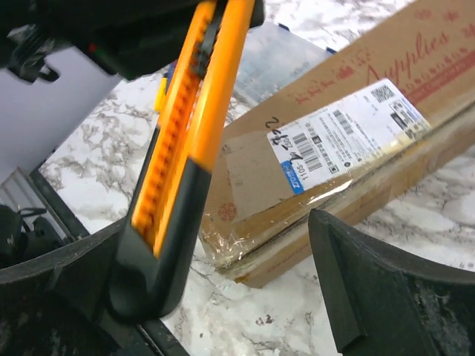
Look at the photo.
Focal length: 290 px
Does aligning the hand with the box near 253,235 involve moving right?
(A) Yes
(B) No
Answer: (A) Yes
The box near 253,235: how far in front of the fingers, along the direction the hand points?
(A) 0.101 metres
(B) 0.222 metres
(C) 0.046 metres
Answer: (C) 0.046 metres
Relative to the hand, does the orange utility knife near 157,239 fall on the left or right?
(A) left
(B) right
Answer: (A) left
